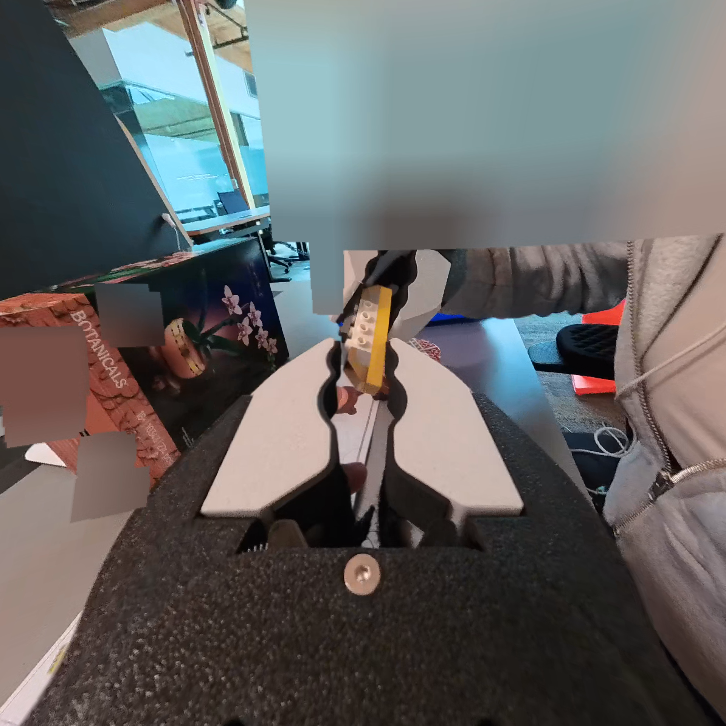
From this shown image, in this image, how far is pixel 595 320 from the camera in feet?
3.817

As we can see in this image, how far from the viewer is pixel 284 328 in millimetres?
629

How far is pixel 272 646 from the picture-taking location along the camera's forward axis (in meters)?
0.042

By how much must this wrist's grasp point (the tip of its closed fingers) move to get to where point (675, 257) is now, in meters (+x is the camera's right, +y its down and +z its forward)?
(0.198, -0.058, 0.049)

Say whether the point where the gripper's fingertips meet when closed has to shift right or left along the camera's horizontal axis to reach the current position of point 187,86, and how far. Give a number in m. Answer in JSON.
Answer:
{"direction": "left", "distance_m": 2.681}

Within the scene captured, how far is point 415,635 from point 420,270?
16.7 cm

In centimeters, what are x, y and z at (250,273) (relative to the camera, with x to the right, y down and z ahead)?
(-14.9, -11.9, 40.4)

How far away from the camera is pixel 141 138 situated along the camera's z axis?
440.0cm

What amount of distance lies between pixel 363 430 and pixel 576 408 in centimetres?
130.9

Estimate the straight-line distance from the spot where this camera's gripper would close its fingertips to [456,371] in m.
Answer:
0.301

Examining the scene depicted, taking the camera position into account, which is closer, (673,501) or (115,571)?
(115,571)

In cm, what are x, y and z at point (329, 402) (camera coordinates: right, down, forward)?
(-1.1, 1.3, 10.1)

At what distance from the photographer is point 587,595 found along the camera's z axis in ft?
0.164

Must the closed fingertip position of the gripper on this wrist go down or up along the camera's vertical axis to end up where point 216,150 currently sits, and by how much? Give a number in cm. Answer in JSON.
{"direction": "up", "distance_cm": 343.2}

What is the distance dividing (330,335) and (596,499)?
439mm

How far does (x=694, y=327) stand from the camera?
0.182 meters

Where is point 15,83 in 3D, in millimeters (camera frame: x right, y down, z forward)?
(-354, -284, 310)

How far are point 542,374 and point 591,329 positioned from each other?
1.150m

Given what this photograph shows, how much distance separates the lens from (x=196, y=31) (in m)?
3.512

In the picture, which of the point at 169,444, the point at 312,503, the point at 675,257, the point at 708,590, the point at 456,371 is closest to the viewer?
the point at 312,503

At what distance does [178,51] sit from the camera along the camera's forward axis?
14.782ft

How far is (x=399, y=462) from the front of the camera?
73 millimetres

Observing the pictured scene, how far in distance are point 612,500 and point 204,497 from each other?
310 mm

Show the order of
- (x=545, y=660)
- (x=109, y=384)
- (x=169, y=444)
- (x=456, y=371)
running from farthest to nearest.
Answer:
1. (x=456, y=371)
2. (x=169, y=444)
3. (x=109, y=384)
4. (x=545, y=660)

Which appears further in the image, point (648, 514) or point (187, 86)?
point (187, 86)

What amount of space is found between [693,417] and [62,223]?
0.557m

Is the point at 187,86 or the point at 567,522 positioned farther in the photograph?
the point at 187,86
